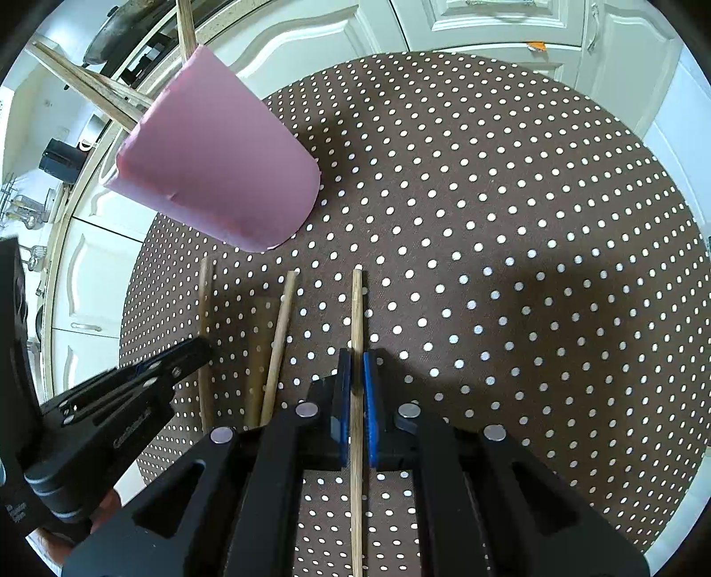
The camera is separated from the spot at pixel x=162, y=142 by 7 cm.
The estimated depth of the spot at pixel x=549, y=410 from the camera is 9 cm.
Along the depth axis, the spot at pixel x=271, y=330 lies beyond the spot at pixel x=212, y=227 by 2 cm.
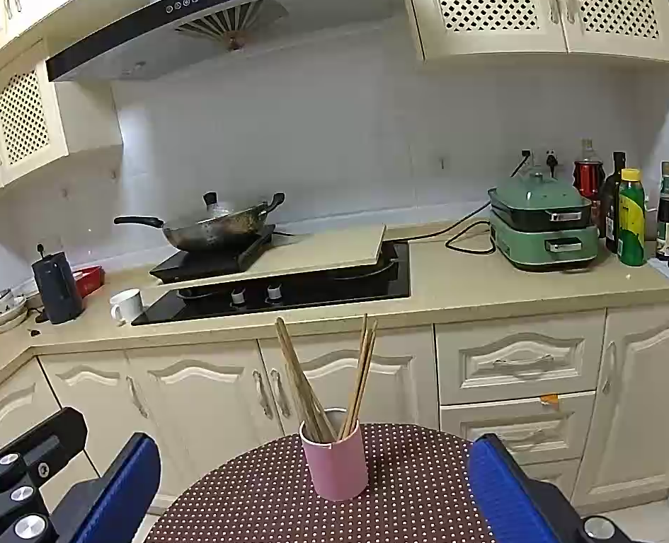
The camera is separated from the spot at pixel x=264, y=138 by 142 cm.
The estimated depth of the spot at pixel x=416, y=360 from the camera is 95 cm.
